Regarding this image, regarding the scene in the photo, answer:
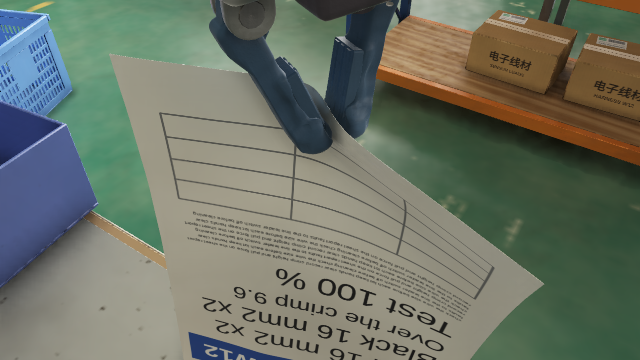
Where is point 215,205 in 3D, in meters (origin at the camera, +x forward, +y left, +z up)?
(0.294, 0.061, -0.015)

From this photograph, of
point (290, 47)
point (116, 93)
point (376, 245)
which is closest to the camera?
point (376, 245)

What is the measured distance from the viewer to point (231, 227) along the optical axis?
1.000 feet

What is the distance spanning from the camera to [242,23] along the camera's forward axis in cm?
16.8

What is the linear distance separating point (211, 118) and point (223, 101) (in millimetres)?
14

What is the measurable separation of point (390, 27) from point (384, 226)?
252.1cm

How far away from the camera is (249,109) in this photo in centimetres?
23.7

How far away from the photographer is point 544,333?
1308 mm

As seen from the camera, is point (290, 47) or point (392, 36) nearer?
point (392, 36)

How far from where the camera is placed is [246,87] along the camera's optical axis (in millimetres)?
226

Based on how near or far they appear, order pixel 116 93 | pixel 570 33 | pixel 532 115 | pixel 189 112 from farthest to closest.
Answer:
pixel 116 93 → pixel 570 33 → pixel 532 115 → pixel 189 112

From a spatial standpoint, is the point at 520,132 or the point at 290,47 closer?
the point at 520,132

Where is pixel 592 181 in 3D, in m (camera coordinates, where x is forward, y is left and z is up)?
(1.748, -0.942, -0.005)

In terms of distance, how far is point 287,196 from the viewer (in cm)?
27.8

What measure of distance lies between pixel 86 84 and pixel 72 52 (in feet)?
1.078

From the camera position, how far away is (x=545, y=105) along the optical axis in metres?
1.827

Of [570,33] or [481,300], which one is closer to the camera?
[481,300]

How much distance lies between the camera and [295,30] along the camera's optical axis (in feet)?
8.499

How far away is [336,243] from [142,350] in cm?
25.6

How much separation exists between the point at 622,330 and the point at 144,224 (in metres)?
1.385

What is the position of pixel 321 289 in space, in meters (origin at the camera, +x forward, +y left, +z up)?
(0.327, -0.001, -0.071)

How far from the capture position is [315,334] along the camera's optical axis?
36.1 cm

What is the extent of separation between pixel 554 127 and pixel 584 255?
18.60 inches
